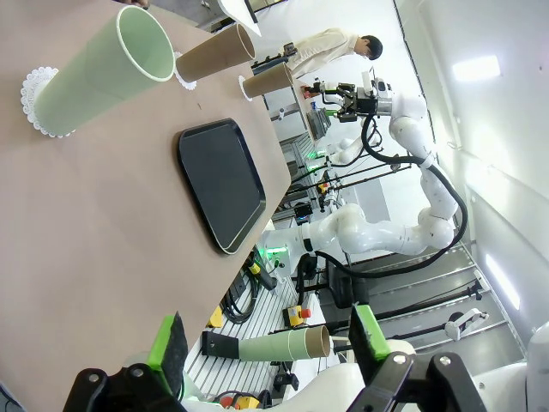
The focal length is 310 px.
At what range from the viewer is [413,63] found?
9.770 ft

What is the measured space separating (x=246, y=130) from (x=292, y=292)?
2.436 ft

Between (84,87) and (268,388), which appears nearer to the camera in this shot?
(84,87)

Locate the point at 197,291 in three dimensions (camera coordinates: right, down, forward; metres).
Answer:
(-0.128, 0.133, 0.494)

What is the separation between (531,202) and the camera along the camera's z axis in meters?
2.15

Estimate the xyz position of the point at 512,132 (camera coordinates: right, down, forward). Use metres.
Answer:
(2.168, -0.713, 2.196)

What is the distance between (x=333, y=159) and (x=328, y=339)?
68.65 inches

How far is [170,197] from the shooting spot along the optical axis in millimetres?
492

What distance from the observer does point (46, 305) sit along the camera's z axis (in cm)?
24.0

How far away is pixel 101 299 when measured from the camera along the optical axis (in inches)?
12.23

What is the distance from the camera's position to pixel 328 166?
2.34m

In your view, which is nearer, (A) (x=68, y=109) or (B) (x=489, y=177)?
(A) (x=68, y=109)

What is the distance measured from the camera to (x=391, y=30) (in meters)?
2.67

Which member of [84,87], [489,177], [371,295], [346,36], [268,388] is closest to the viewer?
[84,87]

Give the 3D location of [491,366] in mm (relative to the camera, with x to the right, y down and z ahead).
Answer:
(2001, 1444, 2129)

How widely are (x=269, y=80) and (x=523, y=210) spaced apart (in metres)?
2.77

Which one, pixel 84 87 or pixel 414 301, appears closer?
pixel 84 87

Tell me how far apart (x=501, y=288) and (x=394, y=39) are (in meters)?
2.93

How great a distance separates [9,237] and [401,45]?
11.349 feet

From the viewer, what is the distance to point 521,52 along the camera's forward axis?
164.7 centimetres

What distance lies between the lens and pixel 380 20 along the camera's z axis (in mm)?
2594

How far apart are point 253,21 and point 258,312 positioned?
145.4 cm

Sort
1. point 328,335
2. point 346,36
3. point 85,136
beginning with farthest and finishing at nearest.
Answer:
point 346,36 > point 328,335 > point 85,136
